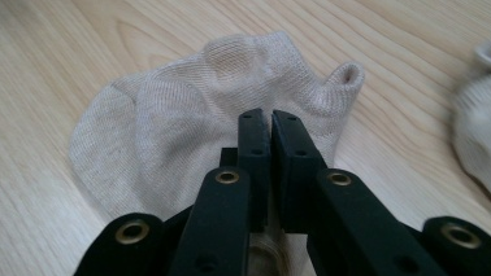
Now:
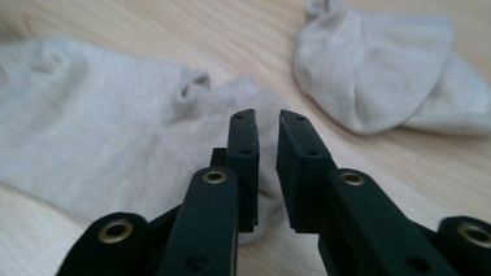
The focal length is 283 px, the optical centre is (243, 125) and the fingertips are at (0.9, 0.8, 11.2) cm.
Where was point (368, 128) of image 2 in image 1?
out of view
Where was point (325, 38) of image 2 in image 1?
out of view
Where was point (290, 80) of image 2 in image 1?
[447, 152]
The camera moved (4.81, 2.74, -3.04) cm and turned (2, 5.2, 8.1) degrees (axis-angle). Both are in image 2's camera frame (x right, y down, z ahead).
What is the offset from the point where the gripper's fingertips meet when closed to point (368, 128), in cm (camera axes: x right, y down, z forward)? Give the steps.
In image 1: out of view, so can't triangulate
Estimated depth ≈ 13.2 cm
Right of the camera = (x − centre x) × depth ÷ focal length = (368 − 243) × 13.2 ÷ 283 = 5.8 cm
Down from the camera = (y − centre y) × depth ÷ focal length = (128 − 125) × 13.2 ÷ 283 = 0.1 cm
From the fingertips = (right, down, depth) − fingertips = (5.8, 0.1, 13.2) − (0.9, 0.8, 11.2) = (4.9, -0.7, 2.0) cm
Is that point where the fingertips would close? no
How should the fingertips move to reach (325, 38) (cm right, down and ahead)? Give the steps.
In image 1: out of view, so can't triangulate
Estimated depth ≈ 14.9 cm
Right of the camera = (x − centre x) × depth ÷ focal length = (325 − 243) × 14.9 ÷ 283 = 4.3 cm
Down from the camera = (y − centre y) × depth ÷ focal length = (38 − 125) × 14.9 ÷ 283 = -4.6 cm
From the fingertips = (right, down, depth) − fingertips = (4.3, -4.6, 14.9) − (0.9, 0.8, 11.2) = (3.4, -5.4, 3.7) cm
Is that point where the fingertips would close? no
